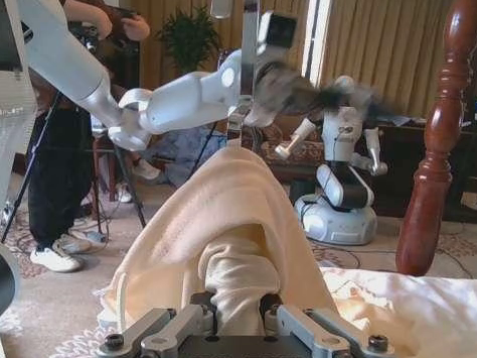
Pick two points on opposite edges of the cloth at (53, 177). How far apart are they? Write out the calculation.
Physical span ≈ 29.2 cm
Edge pixels: (31, 172), (89, 187)
Span in pixels = √((89 − 31)² + (187 − 172)²) = 60 px
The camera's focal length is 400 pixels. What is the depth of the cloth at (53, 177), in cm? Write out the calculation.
Distance = focal length × physical span ÷ span in pixels = 400 × 29.2 ÷ 60 = 194.7 cm
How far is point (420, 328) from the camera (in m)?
0.695
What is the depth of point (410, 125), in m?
3.172
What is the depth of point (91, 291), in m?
1.874
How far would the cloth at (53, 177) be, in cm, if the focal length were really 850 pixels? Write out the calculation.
Distance = focal length × physical span ÷ span in pixels = 850 × 29.2 ÷ 60 = 413.7 cm
